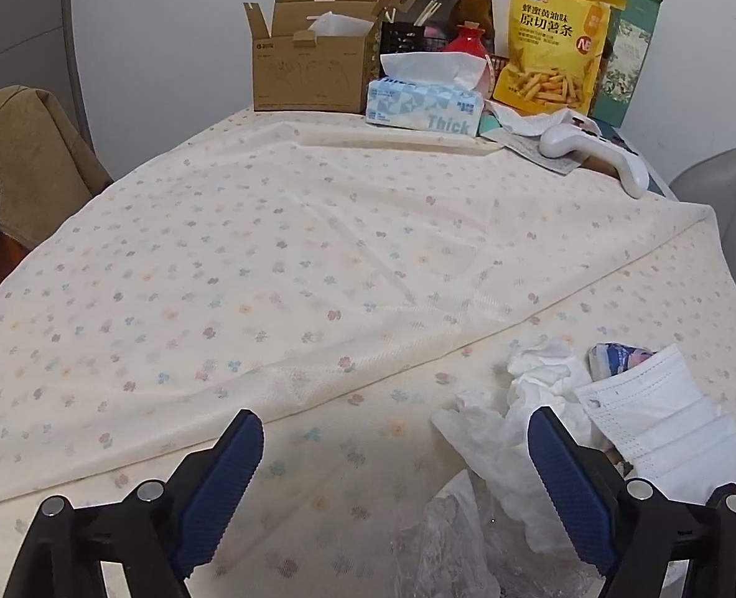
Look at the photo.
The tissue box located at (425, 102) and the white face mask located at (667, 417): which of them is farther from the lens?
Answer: The tissue box is further away.
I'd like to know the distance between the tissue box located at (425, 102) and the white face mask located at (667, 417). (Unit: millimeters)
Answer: Best guess: 401 millimeters.
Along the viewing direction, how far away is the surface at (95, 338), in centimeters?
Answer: The surface at (95, 338) sits about 19.4 centimeters away.
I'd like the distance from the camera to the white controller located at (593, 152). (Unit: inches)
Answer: Roughly 15.7 inches from the viewpoint.
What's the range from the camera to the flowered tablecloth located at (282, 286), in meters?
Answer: About 0.231 meters.
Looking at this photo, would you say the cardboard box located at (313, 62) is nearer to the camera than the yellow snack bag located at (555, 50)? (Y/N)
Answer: Y
